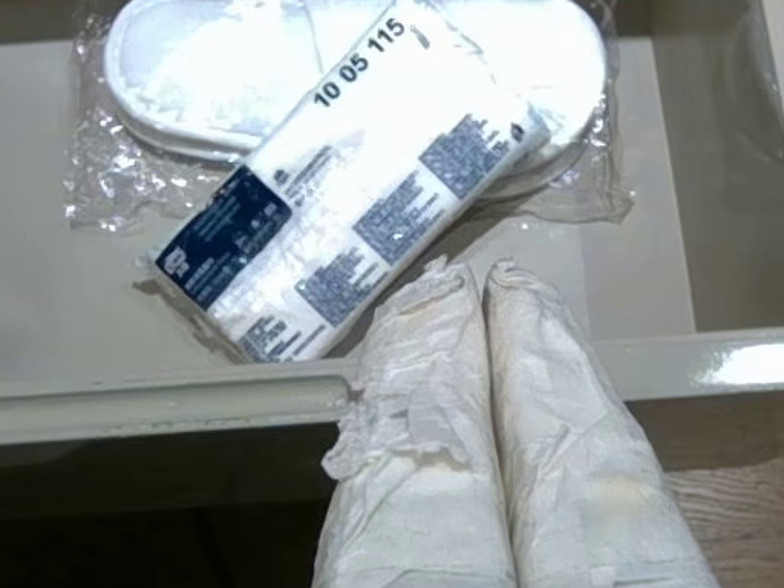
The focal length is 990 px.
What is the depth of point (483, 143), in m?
0.49
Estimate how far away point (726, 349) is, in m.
0.32
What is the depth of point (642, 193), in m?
0.55
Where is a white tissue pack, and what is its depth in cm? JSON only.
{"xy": [408, 129], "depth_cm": 48.8}
